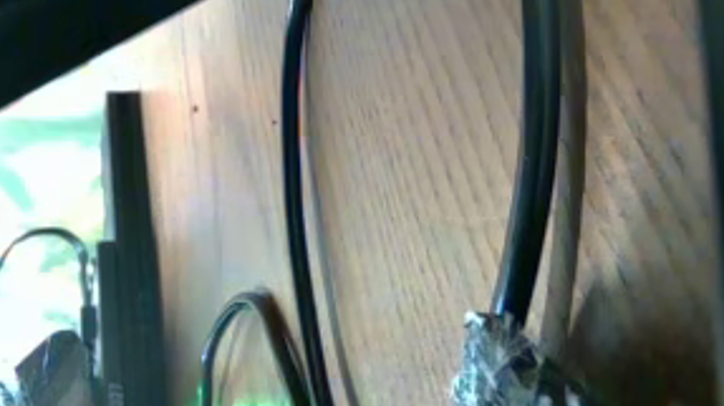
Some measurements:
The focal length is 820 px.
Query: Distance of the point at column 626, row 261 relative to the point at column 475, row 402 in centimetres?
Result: I get 2.1 cm.
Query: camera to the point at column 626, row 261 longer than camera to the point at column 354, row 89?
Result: No.
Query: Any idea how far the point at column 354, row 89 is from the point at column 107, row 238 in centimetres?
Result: It comes to 33.1 cm.
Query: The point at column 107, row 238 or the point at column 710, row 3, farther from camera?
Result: My answer is the point at column 107, row 238.
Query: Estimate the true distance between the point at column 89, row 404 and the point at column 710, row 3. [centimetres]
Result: Around 7.9 cm, point to point.
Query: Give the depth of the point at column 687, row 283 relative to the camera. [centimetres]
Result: The depth is 8.0 cm.
